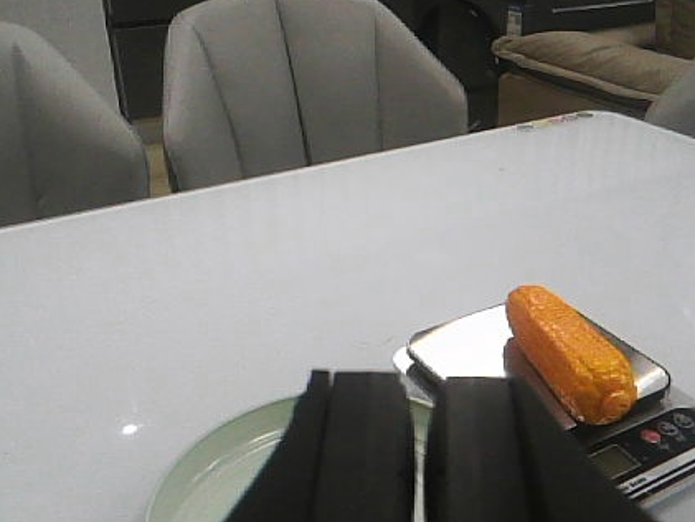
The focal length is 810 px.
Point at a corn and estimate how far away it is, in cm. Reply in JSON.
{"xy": [581, 367], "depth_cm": 47.9}
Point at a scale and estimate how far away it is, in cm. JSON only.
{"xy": [671, 441], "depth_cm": 49.7}
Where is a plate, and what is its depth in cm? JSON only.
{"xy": [212, 474], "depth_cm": 47.8}
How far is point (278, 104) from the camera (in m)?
1.27
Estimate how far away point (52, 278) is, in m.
0.74
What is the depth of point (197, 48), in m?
1.19
